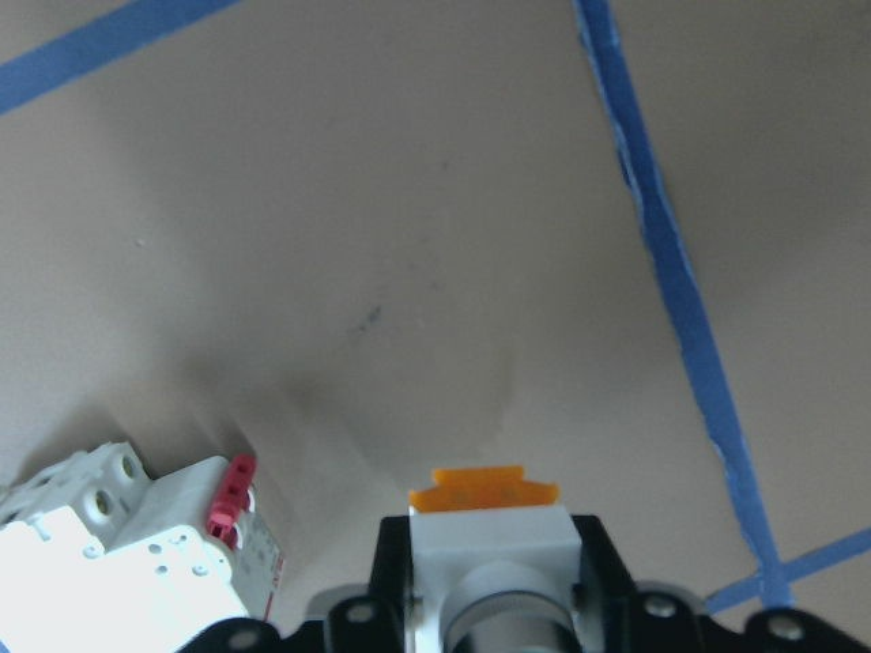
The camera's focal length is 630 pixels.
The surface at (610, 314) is 0.0 centimetres above the table.
